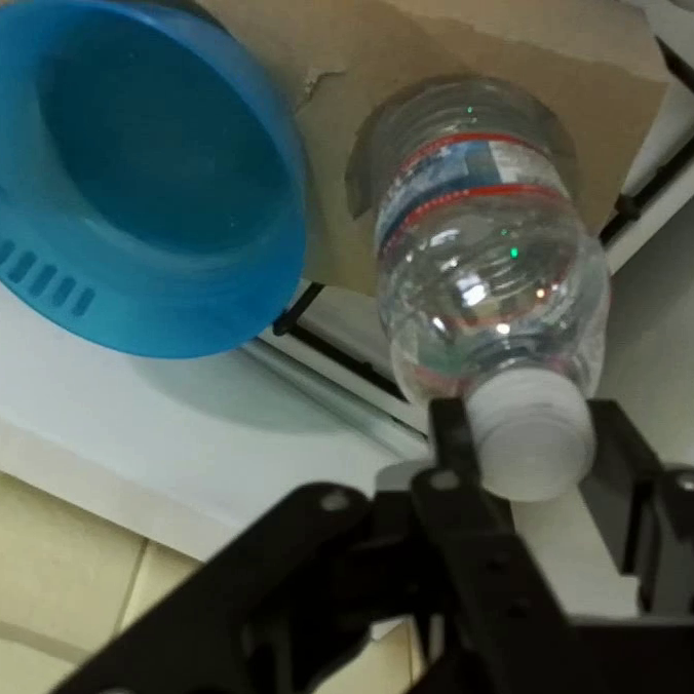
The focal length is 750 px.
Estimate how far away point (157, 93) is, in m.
0.260
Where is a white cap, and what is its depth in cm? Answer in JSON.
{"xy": [527, 409], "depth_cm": 15.5}
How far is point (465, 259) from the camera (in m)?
0.189
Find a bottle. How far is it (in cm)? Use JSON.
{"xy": [495, 285], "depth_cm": 18.4}
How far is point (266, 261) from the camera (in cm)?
27.8
